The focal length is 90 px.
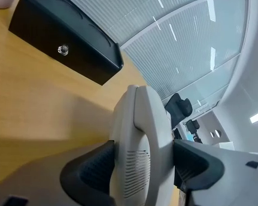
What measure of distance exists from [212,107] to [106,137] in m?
4.540

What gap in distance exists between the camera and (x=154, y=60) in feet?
2.744

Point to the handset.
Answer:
(136, 149)

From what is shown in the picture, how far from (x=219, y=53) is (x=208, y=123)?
15.017 feet

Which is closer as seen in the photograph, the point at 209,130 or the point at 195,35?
the point at 195,35

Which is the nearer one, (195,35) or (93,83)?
(93,83)

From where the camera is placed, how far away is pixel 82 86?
18.6cm

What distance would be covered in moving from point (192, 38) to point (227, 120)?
4380 mm

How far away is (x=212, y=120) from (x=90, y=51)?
553.9cm

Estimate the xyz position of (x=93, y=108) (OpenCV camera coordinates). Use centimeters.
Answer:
(-7.3, 1.1, 18.4)

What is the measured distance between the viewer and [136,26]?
1.845 ft

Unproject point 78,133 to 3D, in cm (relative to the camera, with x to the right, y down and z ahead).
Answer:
(-7.9, 4.8, 13.4)

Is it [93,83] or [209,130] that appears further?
[209,130]

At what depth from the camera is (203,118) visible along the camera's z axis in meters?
3.841

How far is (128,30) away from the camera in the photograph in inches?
23.09

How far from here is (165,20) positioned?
51.7 centimetres

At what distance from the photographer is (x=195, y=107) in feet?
7.272

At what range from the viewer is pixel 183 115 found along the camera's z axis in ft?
3.821
